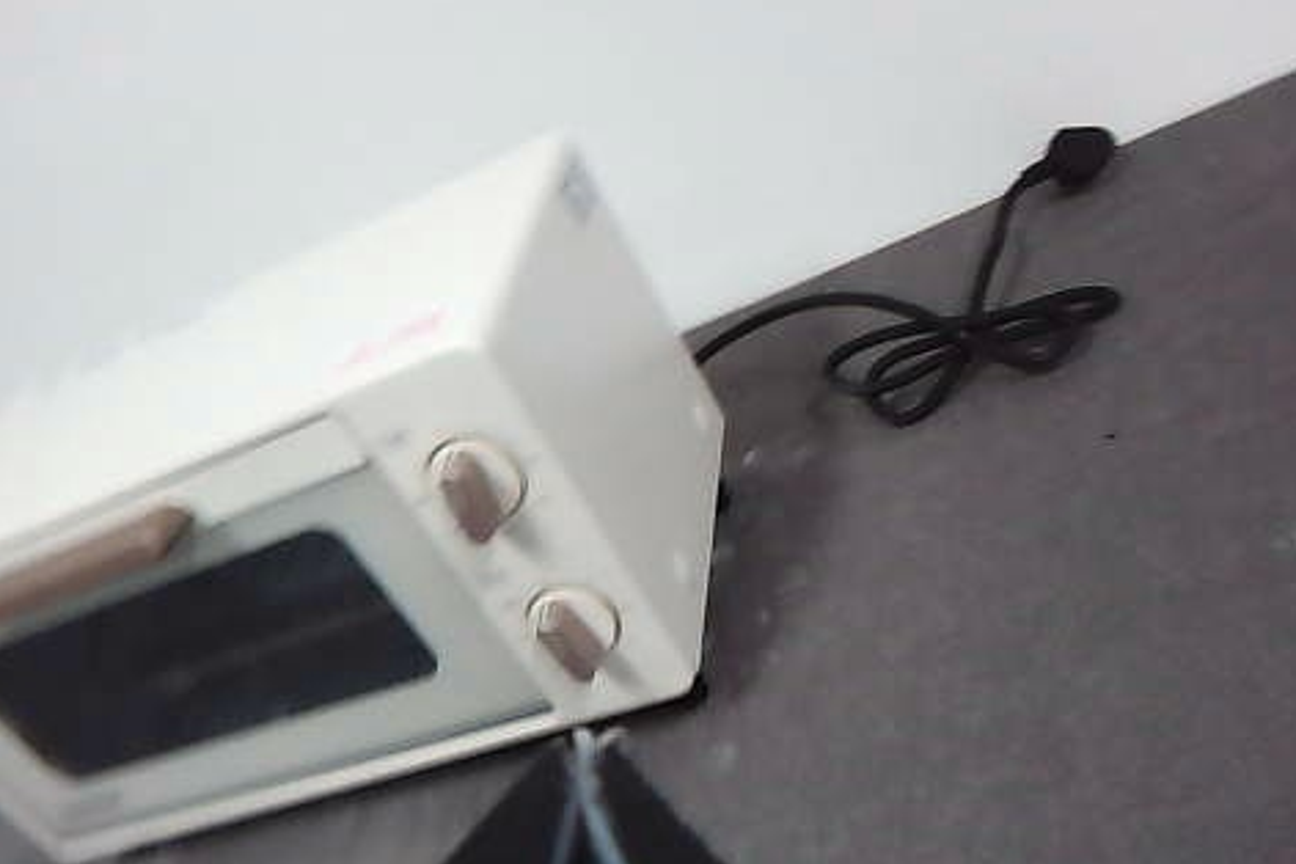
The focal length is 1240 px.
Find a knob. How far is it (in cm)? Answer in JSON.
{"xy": [482, 482], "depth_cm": 44.4}
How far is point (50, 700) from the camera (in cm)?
56.5
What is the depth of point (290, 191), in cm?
81.1
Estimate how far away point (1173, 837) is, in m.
0.385
